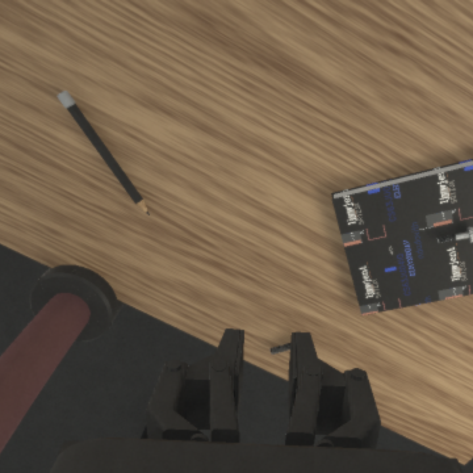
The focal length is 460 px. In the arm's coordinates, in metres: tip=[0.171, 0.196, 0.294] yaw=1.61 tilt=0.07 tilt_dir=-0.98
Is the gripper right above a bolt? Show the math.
Bolt: at (459, 237)
Going straight down, the gripper lands at: (293, 157)
Gap right in the image ~ 0.155 m
Gap up in the image ~ -0.056 m
Image right, in the arm's axes = (cos(yaw), sin(yaw)) = (cos(1.61), sin(1.61)) = (-0.039, 0.999)
Image up, in the arm's axes = (-sin(yaw), cos(yaw)) = (-0.999, -0.039)
Move = gap right * image right + gap up * image up = 0.155 * (-0.039, 0.999) + (-0.056) * (-0.999, -0.039) = (0.050, 0.157) m
Target = tip + move = (0.171, 0.196) + (0.050, 0.157) = (0.221, 0.353) m
Length of the move = sqrt(0.050**2 + 0.157**2) = 0.165 m
Lined up (within 0.02 m)? 0.165 >= 0.02, so no
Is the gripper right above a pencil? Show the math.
Pencil: at (101, 149)
Going straight down, the gripper lands at: (293, 157)
Gap right in the image ~ -0.175 m
Gap up in the image ~ -0.001 m
Image right, in the arm's axes = (cos(yaw), sin(yaw)) = (cos(1.61), sin(1.61)) = (-0.039, 0.999)
Image up, in the arm's axes = (-sin(yaw), cos(yaw)) = (-0.999, -0.039)
Move = gap right * image right + gap up * image up = -0.175 * (-0.039, 0.999) + (-0.001) * (-0.999, -0.039) = (0.008, -0.175) m
Target = tip + move = (0.171, 0.196) + (0.008, -0.175) = (0.179, 0.021) m
Length of the move = sqrt(0.008**2 + (-0.175)**2) = 0.175 m
Lined up (within 0.02 m)? 0.175 >= 0.02, so no
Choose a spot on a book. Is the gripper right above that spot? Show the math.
Book: at (451, 204)
Going straight down, the gripper lands at: (293, 157)
Gap right in the image ~ 0.145 m
Gap up in the image ~ -0.029 m
Image right, in the arm's axes = (cos(yaw), sin(yaw)) = (cos(1.61), sin(1.61)) = (-0.039, 0.999)
Image up, in the arm's axes = (-sin(yaw), cos(yaw)) = (-0.999, -0.039)
Move = gap right * image right + gap up * image up = 0.145 * (-0.039, 0.999) + (-0.029) * (-0.999, -0.039) = (0.023, 0.146) m
Target = tip + move = (0.171, 0.196) + (0.023, 0.146) = (0.194, 0.342) m
Length of the move = sqrt(0.023**2 + 0.146**2) = 0.148 m
Lined up (within 0.02 m)? 0.148 >= 0.02, so no
